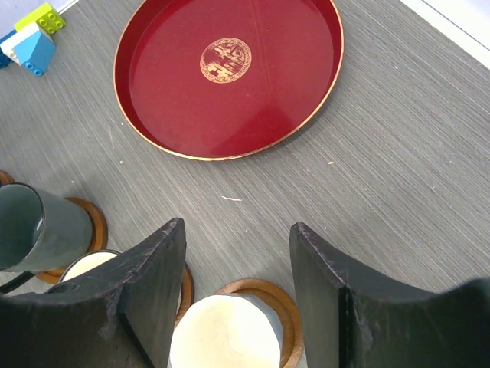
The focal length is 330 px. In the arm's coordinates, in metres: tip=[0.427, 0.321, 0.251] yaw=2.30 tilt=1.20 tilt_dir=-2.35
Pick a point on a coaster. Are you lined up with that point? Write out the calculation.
Coaster: pixel (259, 287)
Going straight down, the gripper lands at: (270, 270)
Gap right in the picture: about -0.012 m
Gap up in the picture: about -0.019 m
Picture right, in the arm's axes = (cos(yaw), sin(yaw)) = (cos(2.30), sin(2.30)) = (-0.666, 0.746)
Picture up, in the arm's axes = (-sin(yaw), cos(yaw)) = (-0.746, -0.666)
Move = gap right * picture right + gap up * picture up = -0.012 * (-0.666, 0.746) + (-0.019) * (-0.746, -0.666) = (0.022, 0.004) m
Target = tip + move = (0.427, 0.321) + (0.022, 0.004) = (0.449, 0.325) m
Length of the move = sqrt(0.022^2 + 0.004^2) = 0.022 m
Lined up (within 0.02 m)? 0.022 >= 0.02, so no
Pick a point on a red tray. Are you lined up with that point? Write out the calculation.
Red tray: pixel (227, 64)
Going straight down, the gripper lands at: (270, 270)
Gap right in the picture: about -0.049 m
Gap up in the picture: about 0.266 m
Picture right, in the arm's axes = (cos(yaw), sin(yaw)) = (cos(2.30), sin(2.30)) = (-0.666, 0.746)
Picture up, in the arm's axes = (-sin(yaw), cos(yaw)) = (-0.746, -0.666)
Move = gap right * picture right + gap up * picture up = -0.049 * (-0.666, 0.746) + 0.266 * (-0.746, -0.666) = (-0.166, -0.214) m
Target = tip + move = (0.427, 0.321) + (-0.166, -0.214) = (0.261, 0.107) m
Length of the move = sqrt((-0.166)^2 + (-0.214)^2) = 0.271 m
Lined up (within 0.02 m)? 0.271 >= 0.02, so no
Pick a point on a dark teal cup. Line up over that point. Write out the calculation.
Dark teal cup: pixel (29, 230)
Going straight down, the gripper lands at: (270, 270)
Gap right in the picture: about -0.284 m
Gap up in the picture: about 0.047 m
Picture right, in the arm's axes = (cos(yaw), sin(yaw)) = (cos(2.30), sin(2.30)) = (-0.666, 0.746)
Picture up, in the arm's axes = (-sin(yaw), cos(yaw)) = (-0.746, -0.666)
Move = gap right * picture right + gap up * picture up = -0.284 * (-0.666, 0.746) + 0.047 * (-0.746, -0.666) = (0.154, -0.243) m
Target = tip + move = (0.427, 0.321) + (0.154, -0.243) = (0.581, 0.078) m
Length of the move = sqrt(0.154^2 + (-0.243)^2) = 0.288 m
Lined up to begin with (within 0.02 m)? 0.288 >= 0.02, so no
